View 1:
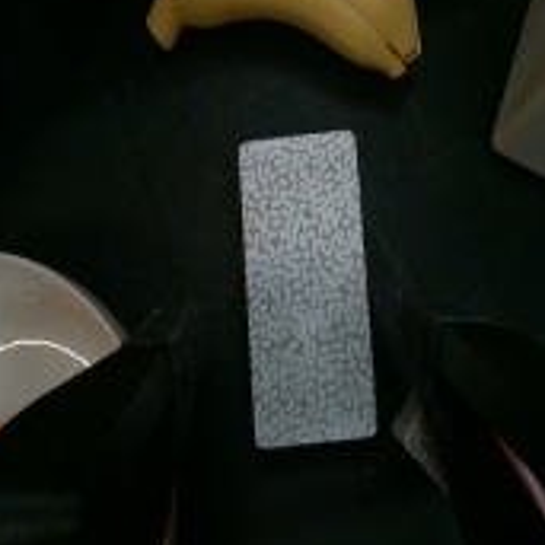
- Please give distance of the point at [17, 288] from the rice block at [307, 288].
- 92 mm.
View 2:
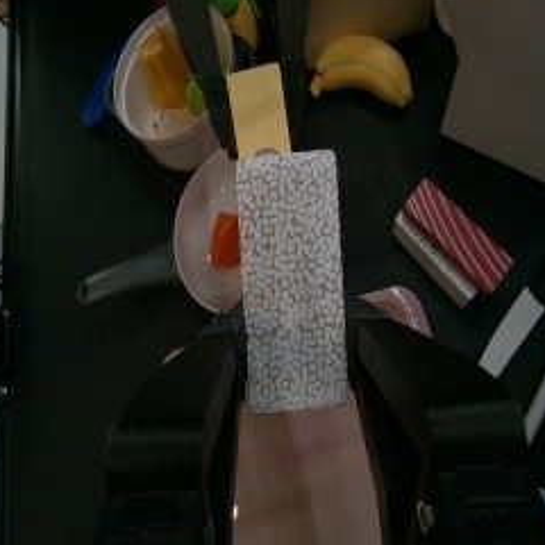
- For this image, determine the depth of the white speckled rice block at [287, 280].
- 114 mm.
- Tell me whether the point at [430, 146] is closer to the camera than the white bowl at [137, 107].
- Yep.
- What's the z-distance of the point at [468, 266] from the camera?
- 251 mm.
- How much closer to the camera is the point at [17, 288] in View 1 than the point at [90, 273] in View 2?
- 206 mm.
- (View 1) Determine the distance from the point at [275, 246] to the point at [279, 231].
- 4 mm.
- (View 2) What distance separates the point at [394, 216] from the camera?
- 302 mm.
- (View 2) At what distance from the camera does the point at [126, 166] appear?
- 396 mm.
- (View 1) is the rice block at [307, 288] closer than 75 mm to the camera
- Nope.
